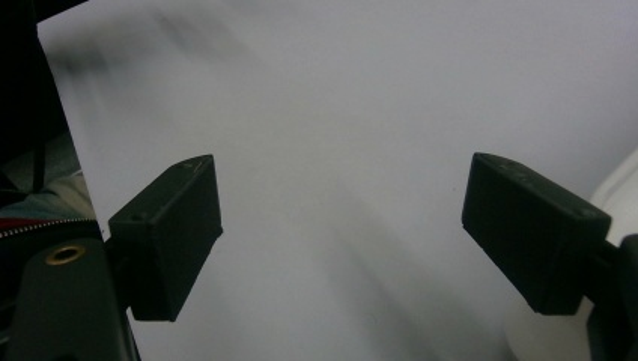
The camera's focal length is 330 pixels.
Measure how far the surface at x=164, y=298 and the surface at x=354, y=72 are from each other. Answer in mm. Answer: 237 millimeters
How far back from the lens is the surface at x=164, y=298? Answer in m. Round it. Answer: 0.07 meters
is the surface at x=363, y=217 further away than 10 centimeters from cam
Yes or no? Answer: Yes
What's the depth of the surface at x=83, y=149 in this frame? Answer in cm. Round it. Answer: 27 centimeters
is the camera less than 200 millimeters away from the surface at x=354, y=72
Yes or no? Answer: No
